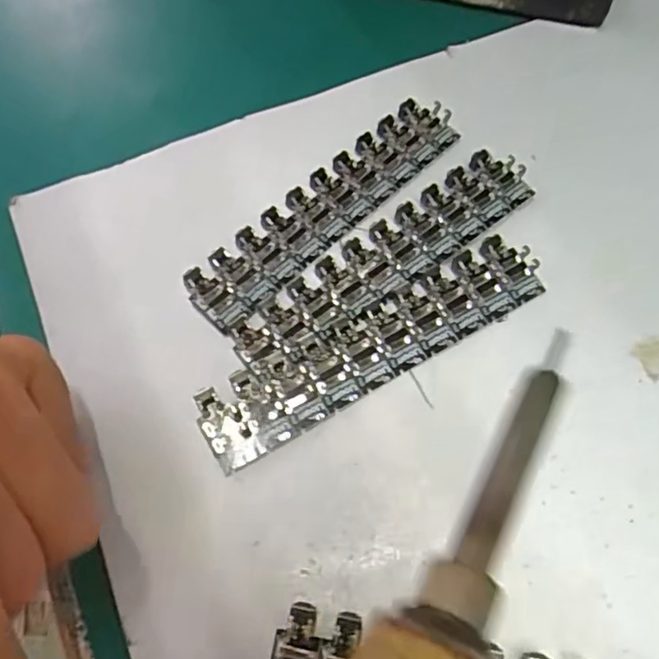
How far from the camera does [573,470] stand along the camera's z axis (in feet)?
0.566

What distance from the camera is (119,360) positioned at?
0.190 metres

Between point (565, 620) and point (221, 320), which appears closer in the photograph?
point (565, 620)

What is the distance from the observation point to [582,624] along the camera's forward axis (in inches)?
6.11

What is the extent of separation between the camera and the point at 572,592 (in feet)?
0.522

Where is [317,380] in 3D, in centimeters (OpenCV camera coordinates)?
(-0.3, 1.5, 18.5)

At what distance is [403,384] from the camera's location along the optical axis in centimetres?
18.7

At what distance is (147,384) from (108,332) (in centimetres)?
2.3

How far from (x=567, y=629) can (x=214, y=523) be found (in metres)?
0.092

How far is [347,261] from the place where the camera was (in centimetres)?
20.3

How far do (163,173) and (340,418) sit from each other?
0.362 ft

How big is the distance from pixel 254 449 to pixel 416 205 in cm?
9.4

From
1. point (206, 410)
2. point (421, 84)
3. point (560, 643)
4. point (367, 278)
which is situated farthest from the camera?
point (421, 84)

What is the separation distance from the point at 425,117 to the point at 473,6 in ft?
0.250

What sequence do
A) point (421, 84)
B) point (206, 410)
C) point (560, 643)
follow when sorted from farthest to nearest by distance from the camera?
point (421, 84), point (206, 410), point (560, 643)

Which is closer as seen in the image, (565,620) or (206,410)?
(565,620)

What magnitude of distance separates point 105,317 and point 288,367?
0.059 meters

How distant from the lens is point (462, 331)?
0.632 feet

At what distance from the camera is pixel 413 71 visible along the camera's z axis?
0.258m

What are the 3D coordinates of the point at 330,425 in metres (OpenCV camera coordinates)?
(0.000, 0.027, 0.183)

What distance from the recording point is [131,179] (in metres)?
0.228

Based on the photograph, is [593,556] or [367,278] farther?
[367,278]

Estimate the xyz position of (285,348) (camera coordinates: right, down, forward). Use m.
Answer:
(-0.013, 0.006, 0.189)
